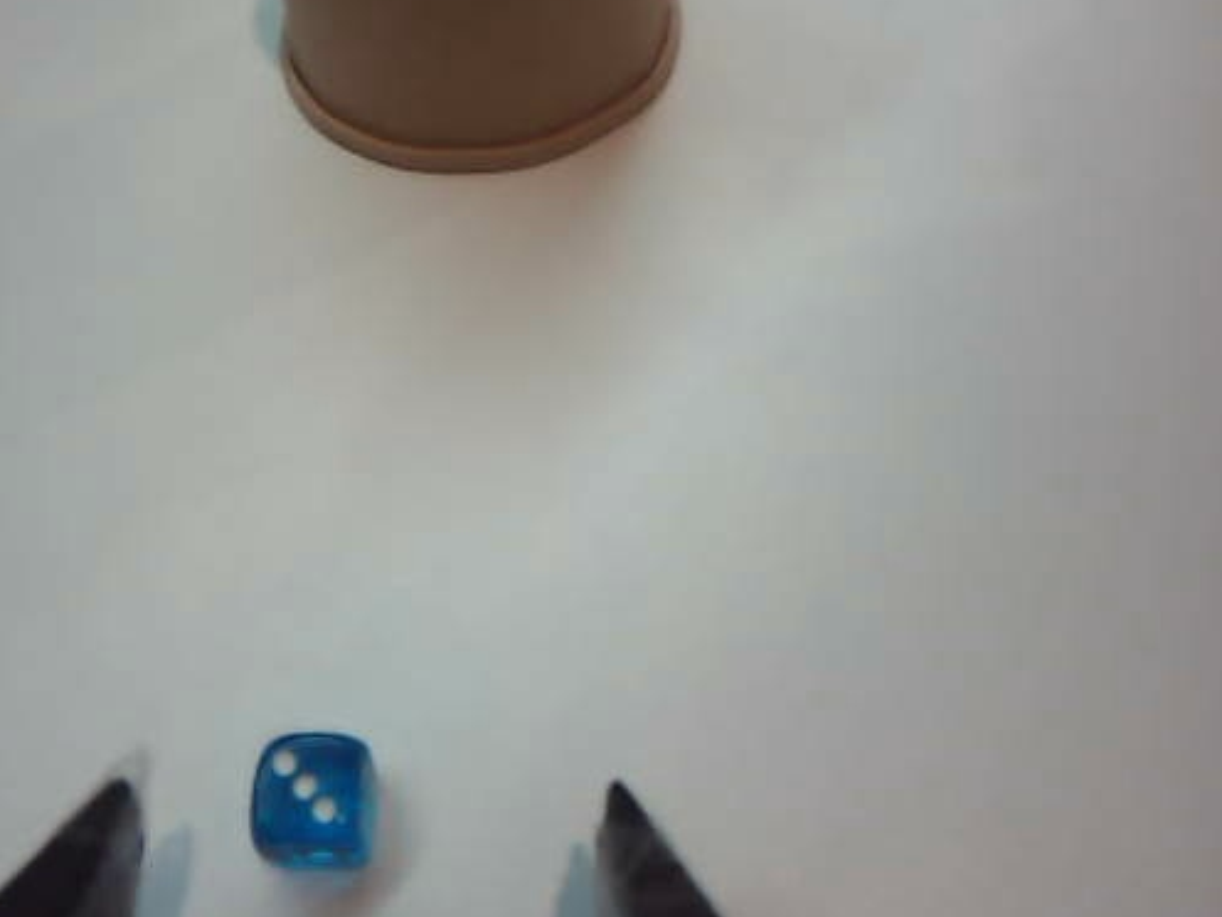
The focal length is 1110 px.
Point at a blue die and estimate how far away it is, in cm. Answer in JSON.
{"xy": [311, 817], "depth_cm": 11.6}
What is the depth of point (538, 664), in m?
0.135
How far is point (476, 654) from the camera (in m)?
0.136
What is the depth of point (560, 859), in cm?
12.2
